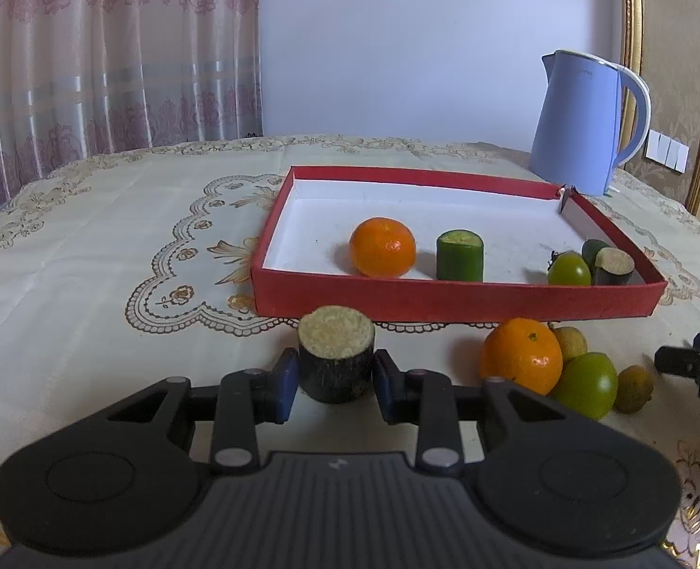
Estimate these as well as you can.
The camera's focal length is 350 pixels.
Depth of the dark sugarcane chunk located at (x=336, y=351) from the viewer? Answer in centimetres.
About 13.8 centimetres.
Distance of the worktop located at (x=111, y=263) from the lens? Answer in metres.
That's 0.244 metres.
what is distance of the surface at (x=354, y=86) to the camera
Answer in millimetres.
It's roughly 1075 millimetres from the lens.
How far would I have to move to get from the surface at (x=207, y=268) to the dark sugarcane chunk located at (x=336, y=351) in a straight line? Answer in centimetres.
I'd say 15.1 centimetres.
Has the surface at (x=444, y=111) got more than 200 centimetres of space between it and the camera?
no
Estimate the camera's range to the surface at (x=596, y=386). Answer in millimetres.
The camera is 135 millimetres from the surface at (x=596, y=386).
